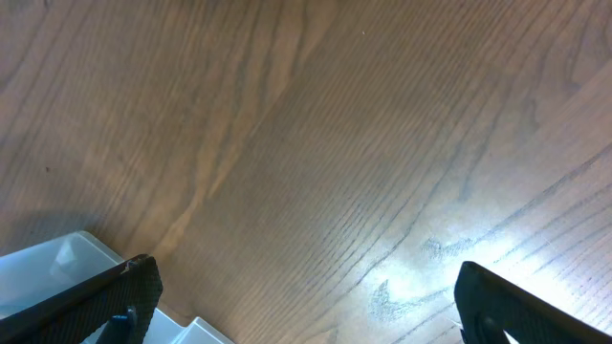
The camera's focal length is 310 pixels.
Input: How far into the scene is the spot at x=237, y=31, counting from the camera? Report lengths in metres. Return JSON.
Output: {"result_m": 0.266}
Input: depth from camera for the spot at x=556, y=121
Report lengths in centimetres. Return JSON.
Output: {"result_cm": 23.4}
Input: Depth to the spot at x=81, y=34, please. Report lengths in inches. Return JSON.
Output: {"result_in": 11.7}
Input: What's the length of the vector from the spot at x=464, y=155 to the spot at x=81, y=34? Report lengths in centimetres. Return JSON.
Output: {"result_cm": 36.8}
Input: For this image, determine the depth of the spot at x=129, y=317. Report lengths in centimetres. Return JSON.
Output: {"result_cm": 8.5}
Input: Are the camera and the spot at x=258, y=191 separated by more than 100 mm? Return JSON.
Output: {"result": true}
